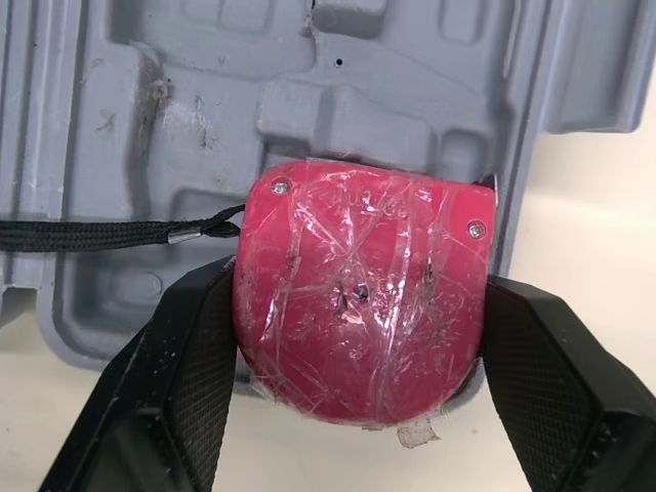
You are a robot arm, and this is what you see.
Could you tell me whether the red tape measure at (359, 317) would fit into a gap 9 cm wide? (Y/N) Y
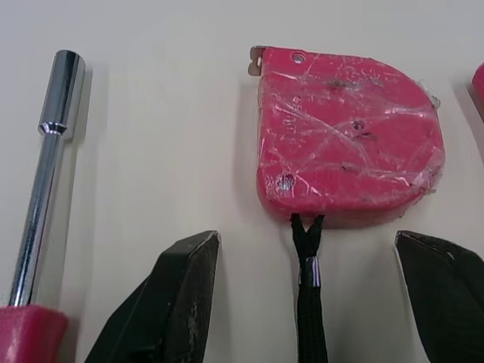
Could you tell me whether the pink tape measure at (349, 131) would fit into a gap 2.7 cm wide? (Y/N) N
